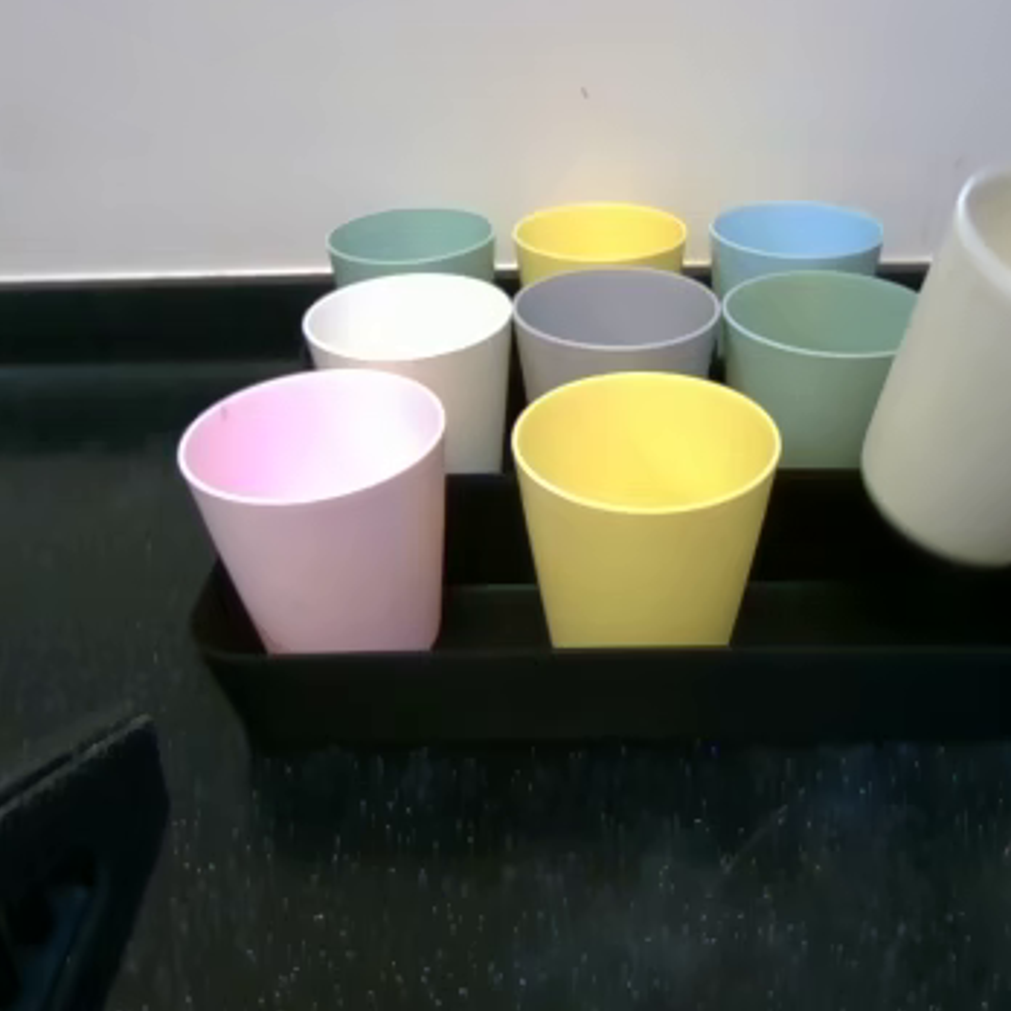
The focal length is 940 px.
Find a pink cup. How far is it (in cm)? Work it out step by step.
Location: (312, 451)
Edges: (312, 373), (312, 652)
Apparent size = 652 - 373 = 279 px
Physical size ≈ 8.2 cm
Distance = focal length × physical size / apparent size = 940 × 8.2 / 279 = 27.6 cm
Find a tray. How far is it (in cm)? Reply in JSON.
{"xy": [893, 666], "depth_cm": 25.7}
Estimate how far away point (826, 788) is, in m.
0.268
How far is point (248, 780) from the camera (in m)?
0.275
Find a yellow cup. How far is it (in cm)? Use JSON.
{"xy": [649, 448], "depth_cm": 29.5}
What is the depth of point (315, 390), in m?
0.281
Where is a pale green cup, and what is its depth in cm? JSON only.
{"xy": [817, 321], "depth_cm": 35.7}
